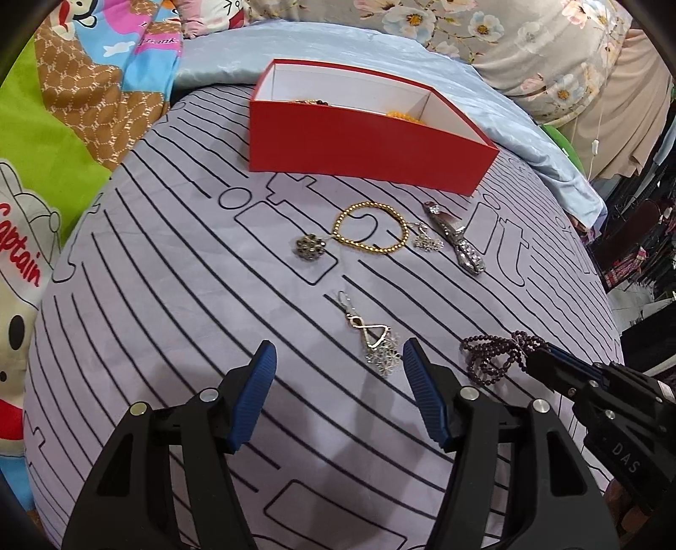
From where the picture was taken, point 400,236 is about 19.3 centimetres away.
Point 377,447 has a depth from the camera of 11.4 centimetres.
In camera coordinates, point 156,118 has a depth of 25.2 centimetres.
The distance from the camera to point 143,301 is 12.4 centimetres.
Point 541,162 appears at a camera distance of 41.3 centimetres.
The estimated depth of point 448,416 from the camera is 6.7 centimetres.
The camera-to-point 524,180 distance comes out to 32.7 centimetres.
